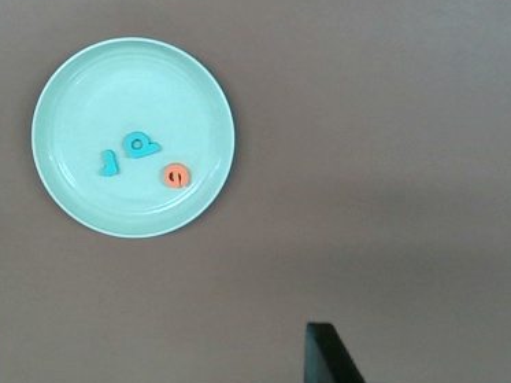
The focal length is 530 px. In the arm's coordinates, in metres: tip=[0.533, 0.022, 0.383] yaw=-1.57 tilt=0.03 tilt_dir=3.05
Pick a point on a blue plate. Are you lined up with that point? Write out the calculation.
Blue plate: pixel (133, 128)
Going straight down, the gripper lands at: (176, 146)
Error right in the picture ≈ -0.043 m
Error up in the picture ≈ 0.018 m
Picture right, in the arm's axes = (cos(yaw), sin(yaw)) = (cos(-1.57), sin(-1.57)) = (0.001, -1.000)
Picture up, in the arm's axes = (-sin(yaw), cos(yaw)) = (1.000, 0.001)
Move = error right × picture right + error up × picture up = -0.043 × (0.001, -1.000) + 0.018 × (1.000, 0.001) = (0.018, 0.043) m
Goal = tip + move = (0.533, 0.022) + (0.018, 0.043) = (0.551, 0.065) m
Length of the move = √(0.018² + 0.043²) = 0.047 m
Lined up (within 0.02 m)? 0.047 ≥ 0.02, so no
